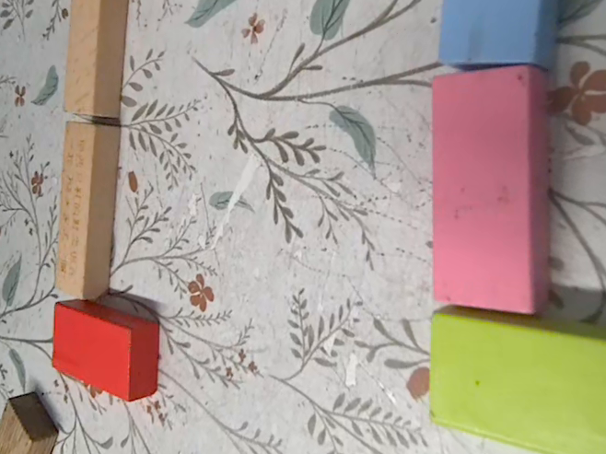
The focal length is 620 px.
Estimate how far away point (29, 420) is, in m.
0.32
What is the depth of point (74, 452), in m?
0.31
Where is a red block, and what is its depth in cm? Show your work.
Position in the image: (107, 343)
Endpoints: (93, 387), (117, 310)
Apparent size = √((117 - 93)² + (387 - 310)²) = 81 px
True size ≈ 3.5 cm
Depth = focal length · true size / apparent size = 620 · 3.5 / 81 = 26.8 cm
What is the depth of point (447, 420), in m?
0.17
